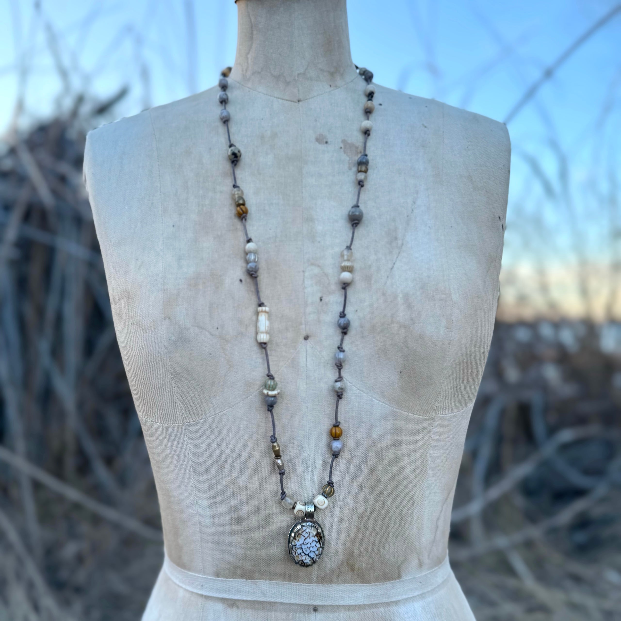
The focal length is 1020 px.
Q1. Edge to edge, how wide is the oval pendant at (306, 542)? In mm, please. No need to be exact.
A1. 31 mm

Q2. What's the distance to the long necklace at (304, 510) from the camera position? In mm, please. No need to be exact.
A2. 896 mm

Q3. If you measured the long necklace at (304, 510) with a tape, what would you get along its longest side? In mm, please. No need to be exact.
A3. 445 mm

